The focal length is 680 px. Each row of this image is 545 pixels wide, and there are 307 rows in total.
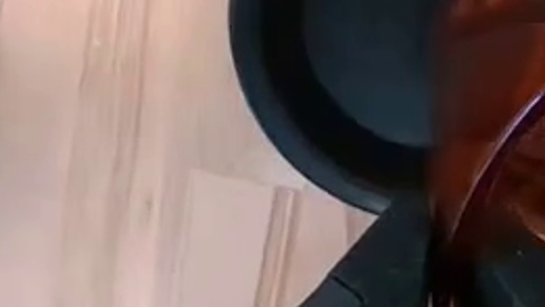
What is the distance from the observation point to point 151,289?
0.28 meters

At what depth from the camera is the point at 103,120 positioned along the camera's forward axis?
0.27 meters

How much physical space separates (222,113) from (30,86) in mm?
72

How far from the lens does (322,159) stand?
233mm

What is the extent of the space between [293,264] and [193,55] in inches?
3.52

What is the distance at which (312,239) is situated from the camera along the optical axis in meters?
0.27

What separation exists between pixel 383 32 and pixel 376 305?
180 millimetres

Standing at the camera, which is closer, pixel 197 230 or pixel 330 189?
pixel 330 189

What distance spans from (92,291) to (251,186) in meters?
0.08

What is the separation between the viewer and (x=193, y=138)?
0.859 feet

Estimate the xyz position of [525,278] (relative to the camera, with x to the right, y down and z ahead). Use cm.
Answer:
(2.8, 1.4, 7.2)

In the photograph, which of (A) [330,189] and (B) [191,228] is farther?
(B) [191,228]

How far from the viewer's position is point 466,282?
3.42 inches

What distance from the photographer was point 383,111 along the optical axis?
0.24 m

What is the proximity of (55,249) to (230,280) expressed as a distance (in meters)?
0.07

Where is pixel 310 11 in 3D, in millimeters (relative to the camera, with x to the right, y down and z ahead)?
(14, -50, 237)

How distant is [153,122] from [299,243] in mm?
72

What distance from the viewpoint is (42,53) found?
26.1 cm

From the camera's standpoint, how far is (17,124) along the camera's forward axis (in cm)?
27.1

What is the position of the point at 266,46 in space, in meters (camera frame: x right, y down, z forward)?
(-0.001, -0.036, 0.227)
